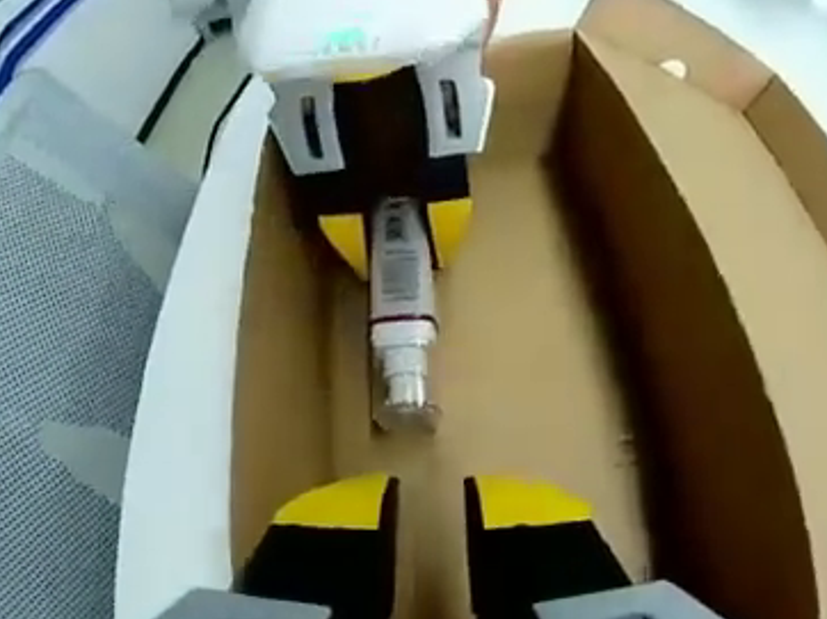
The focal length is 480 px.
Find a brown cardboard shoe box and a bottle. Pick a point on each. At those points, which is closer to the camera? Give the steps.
Brown cardboard shoe box: pixel (688, 336), depth ~ 15.3 cm
Bottle: pixel (405, 318), depth ~ 20.3 cm
Comparison: 15.3 < 20.3
Answer: brown cardboard shoe box
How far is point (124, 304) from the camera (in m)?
0.290
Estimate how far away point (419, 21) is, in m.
0.103
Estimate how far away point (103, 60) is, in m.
1.437
